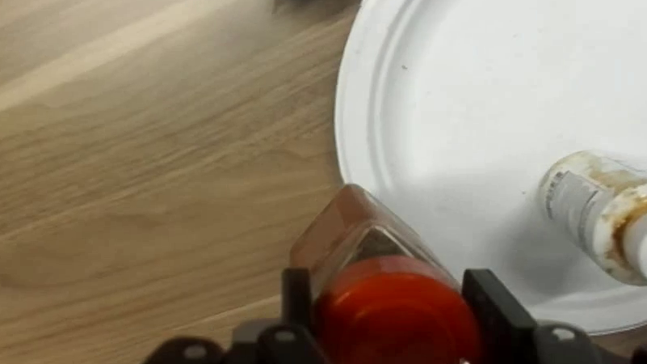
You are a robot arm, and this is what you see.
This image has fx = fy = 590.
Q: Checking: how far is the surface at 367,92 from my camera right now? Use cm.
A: Roughly 28.5cm from the viewpoint.
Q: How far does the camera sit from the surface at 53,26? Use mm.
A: 309mm, roughly.
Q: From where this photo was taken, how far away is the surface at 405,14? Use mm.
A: I'd say 281mm.
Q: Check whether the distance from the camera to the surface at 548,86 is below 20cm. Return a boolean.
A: False
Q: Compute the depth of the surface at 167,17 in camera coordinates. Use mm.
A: 303mm.
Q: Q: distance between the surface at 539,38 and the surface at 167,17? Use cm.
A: They're about 18.1cm apart.
